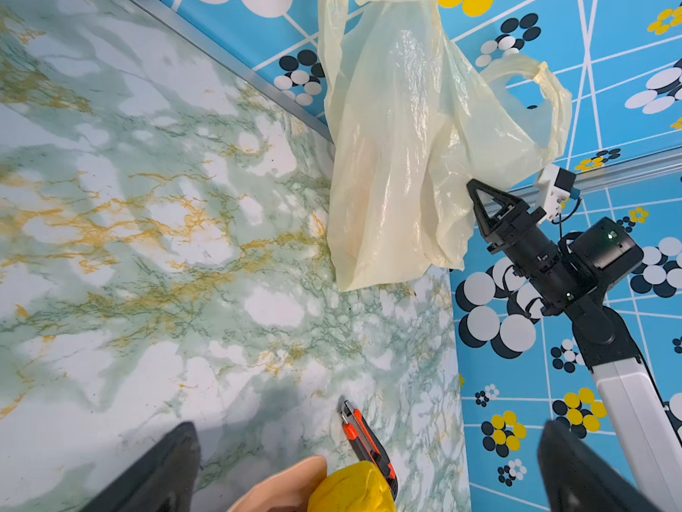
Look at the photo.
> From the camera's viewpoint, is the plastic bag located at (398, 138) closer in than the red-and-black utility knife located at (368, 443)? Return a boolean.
True
